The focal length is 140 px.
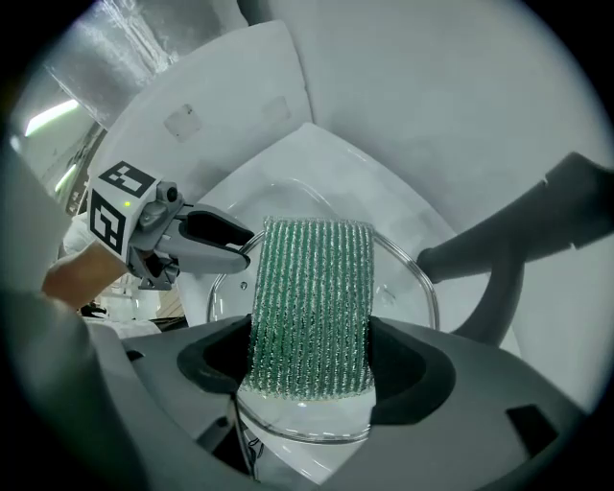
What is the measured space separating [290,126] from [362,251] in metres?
0.354

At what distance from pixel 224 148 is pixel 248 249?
9.45 inches

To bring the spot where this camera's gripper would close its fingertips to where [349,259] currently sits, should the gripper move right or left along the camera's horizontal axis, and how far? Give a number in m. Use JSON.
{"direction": "right", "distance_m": 0.031}

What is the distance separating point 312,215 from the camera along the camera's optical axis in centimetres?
21.7

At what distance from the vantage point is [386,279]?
17.4cm

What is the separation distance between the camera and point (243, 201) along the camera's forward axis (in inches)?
9.64

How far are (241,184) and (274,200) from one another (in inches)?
3.53

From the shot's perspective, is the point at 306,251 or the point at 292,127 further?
the point at 292,127

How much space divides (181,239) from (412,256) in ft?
0.860

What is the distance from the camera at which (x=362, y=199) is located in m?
0.194

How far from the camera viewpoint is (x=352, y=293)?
7.9 cm

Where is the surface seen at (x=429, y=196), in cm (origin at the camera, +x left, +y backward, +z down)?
(-18.8, -18.3, -7.9)

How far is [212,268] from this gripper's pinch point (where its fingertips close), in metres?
0.104

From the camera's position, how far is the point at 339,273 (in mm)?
83

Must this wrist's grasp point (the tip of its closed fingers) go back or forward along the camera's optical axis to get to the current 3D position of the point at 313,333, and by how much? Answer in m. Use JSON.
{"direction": "back", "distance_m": 0.036}

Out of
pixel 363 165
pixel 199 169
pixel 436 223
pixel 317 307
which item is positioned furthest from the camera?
pixel 199 169

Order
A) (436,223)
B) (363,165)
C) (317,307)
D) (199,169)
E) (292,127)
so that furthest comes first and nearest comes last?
(292,127)
(199,169)
(363,165)
(436,223)
(317,307)

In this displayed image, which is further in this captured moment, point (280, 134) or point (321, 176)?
point (280, 134)

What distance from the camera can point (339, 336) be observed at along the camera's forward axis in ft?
0.228

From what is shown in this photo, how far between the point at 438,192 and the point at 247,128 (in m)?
0.371

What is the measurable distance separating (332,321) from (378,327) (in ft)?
0.080

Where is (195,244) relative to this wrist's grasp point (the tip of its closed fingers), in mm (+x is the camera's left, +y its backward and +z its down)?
(110, -19, -55)

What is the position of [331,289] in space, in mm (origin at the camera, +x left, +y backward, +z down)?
(-12, -80, 24)

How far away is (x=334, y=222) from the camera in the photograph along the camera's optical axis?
3.77 inches

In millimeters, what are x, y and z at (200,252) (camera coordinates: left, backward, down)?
(109, -125, 7)

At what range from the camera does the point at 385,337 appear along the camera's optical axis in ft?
0.189

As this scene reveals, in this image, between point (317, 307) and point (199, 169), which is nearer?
point (317, 307)
